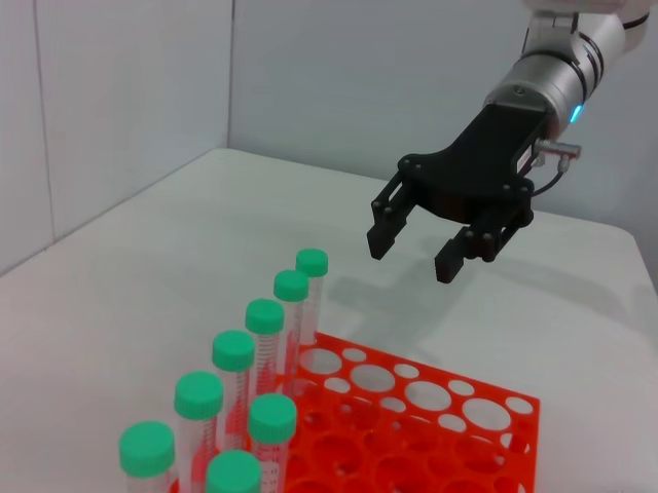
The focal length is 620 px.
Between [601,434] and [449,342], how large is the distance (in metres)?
0.135

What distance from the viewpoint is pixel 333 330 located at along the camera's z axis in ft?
1.749

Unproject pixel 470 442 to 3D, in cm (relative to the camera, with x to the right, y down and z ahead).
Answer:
(8.3, 10.9, 35.5)

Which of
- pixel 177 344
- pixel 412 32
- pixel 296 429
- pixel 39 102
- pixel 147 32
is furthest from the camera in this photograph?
pixel 412 32

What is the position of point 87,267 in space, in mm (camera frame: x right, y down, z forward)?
(-211, 16, 567)

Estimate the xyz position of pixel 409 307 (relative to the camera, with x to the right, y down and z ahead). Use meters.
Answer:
(0.081, 0.054, 0.581)

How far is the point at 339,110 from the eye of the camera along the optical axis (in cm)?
88.2

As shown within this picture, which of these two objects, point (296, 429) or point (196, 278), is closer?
point (296, 429)

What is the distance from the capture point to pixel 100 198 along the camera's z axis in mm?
665

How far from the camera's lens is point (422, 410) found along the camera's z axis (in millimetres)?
367

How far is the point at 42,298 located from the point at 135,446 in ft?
1.061

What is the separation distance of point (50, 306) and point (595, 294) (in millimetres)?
521

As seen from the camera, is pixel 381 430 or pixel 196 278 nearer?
pixel 381 430

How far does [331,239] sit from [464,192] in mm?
299

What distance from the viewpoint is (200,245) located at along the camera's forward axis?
2.077 feet

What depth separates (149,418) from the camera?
0.409 metres

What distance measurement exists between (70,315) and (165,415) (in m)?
0.140

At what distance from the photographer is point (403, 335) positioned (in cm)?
53.9

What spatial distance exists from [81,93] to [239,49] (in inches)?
13.17

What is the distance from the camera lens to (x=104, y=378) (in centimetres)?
43.8

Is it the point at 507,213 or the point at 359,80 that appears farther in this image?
the point at 359,80

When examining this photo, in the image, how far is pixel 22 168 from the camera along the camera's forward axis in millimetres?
547

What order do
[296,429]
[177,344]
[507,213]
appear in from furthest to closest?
[177,344]
[507,213]
[296,429]
